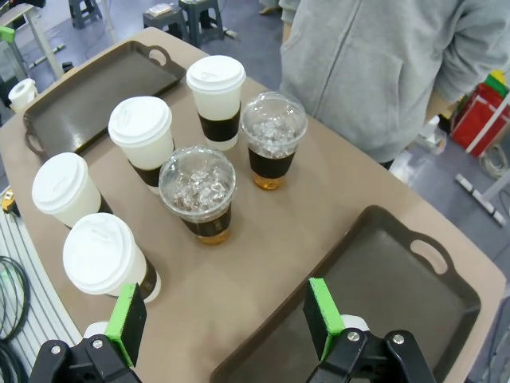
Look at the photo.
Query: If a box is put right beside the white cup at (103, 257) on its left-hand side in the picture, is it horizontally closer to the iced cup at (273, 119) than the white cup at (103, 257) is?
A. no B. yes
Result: A.
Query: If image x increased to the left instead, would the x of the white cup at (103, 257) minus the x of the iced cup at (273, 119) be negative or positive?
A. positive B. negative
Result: A.
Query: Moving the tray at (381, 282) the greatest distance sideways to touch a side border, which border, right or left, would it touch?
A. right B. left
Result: B.
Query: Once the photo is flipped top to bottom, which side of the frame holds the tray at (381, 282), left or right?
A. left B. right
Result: B.
